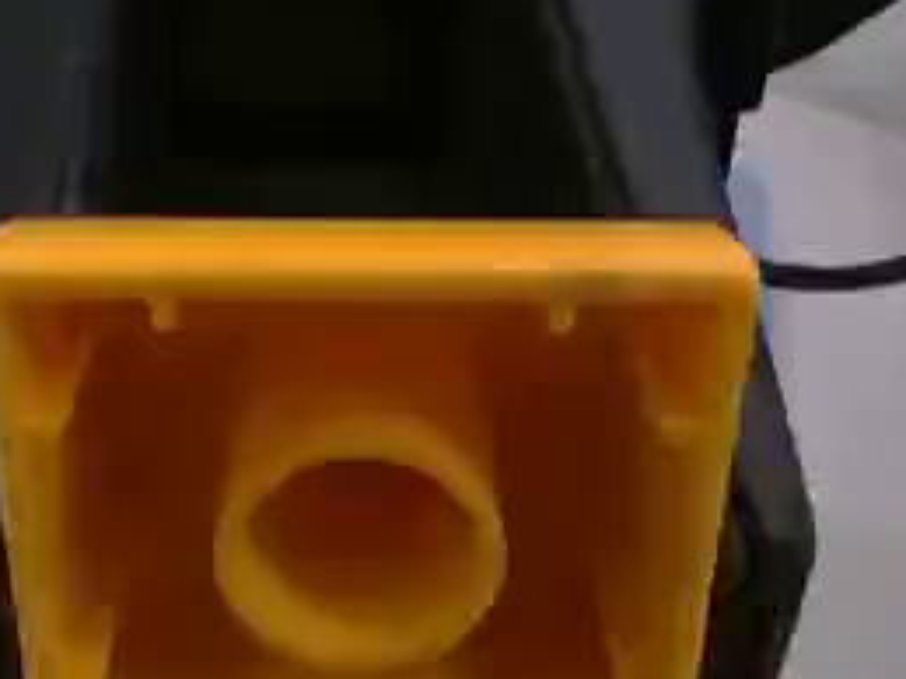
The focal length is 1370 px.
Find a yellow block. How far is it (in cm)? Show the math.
Location: (362, 495)
Edge pixels: (26, 665), (697, 665)
Size in pixels = 697 - 26 = 671 px
Real size ~ 3.2 cm
Depth = focal length * real size / size in pixels = 1370 * 3.2 / 671 = 6.5 cm
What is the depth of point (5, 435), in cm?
6.0
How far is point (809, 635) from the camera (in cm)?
47.1
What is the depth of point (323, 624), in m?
0.066
